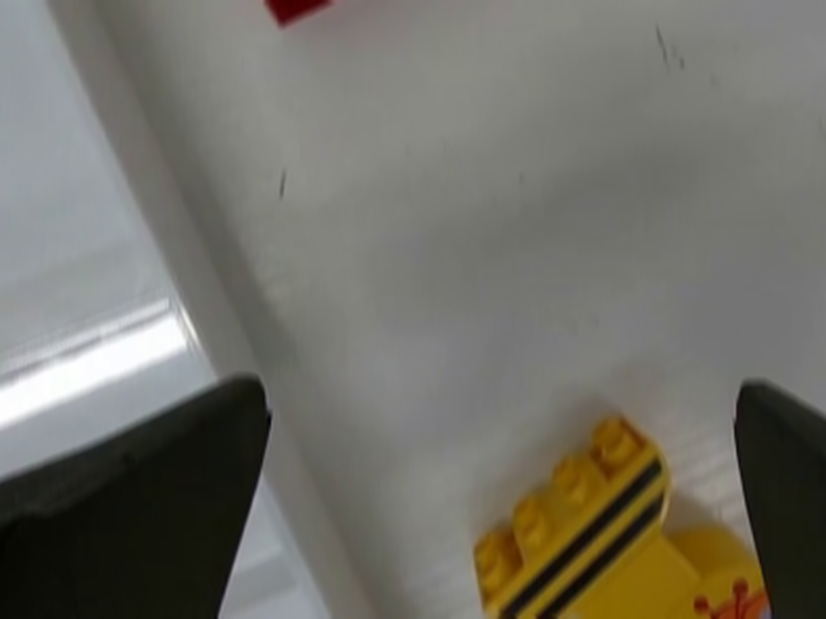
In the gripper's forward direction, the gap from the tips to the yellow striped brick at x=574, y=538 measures 0.8 centimeters.
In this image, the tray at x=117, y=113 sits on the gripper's left.
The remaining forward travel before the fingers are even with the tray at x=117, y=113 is 9.0 centimeters.
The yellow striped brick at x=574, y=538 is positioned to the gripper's right.
